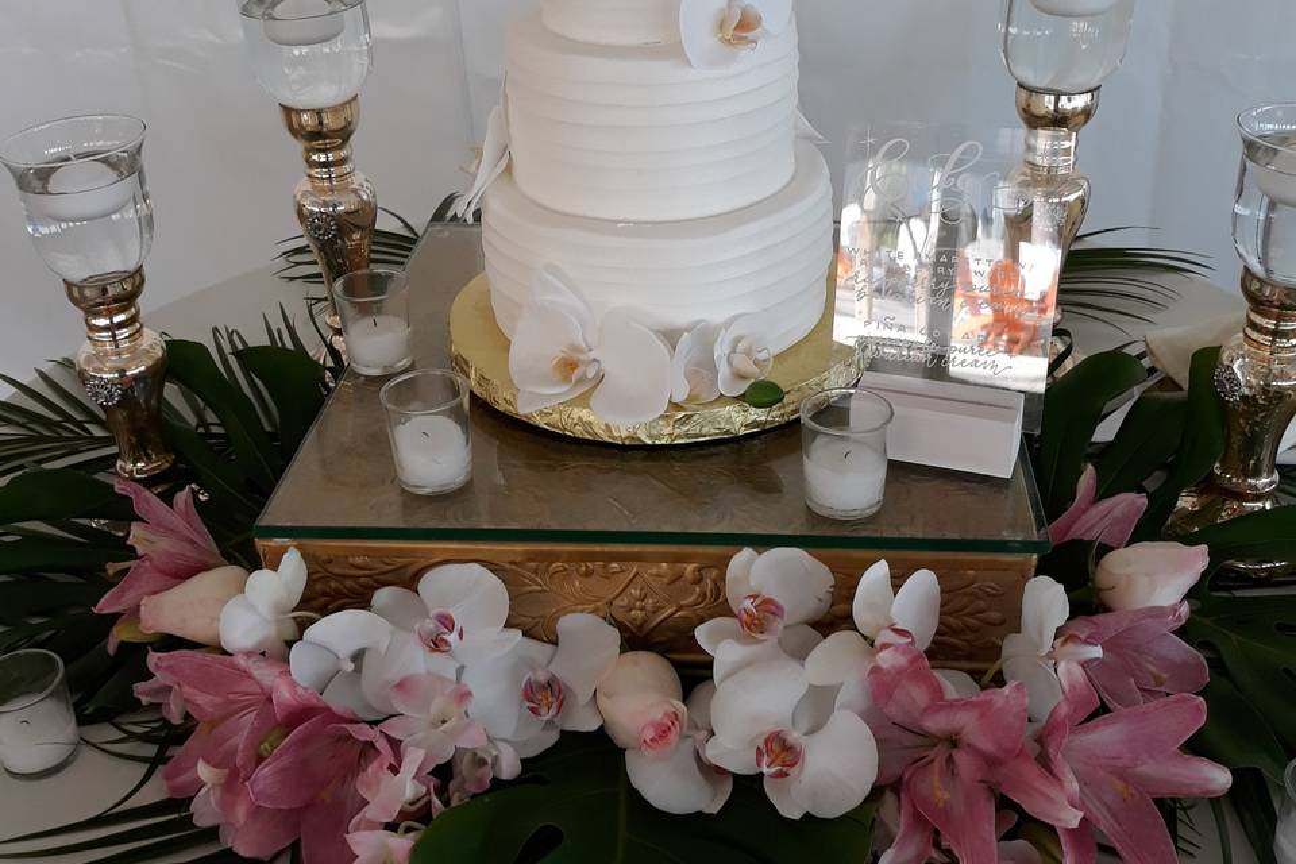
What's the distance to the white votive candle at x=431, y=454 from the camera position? 1210mm
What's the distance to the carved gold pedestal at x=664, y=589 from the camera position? 1210mm
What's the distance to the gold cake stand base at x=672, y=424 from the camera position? 1240mm
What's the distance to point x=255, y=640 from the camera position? 1173mm
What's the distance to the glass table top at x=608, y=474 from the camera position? 1236mm
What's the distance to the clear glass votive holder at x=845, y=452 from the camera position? 1168mm
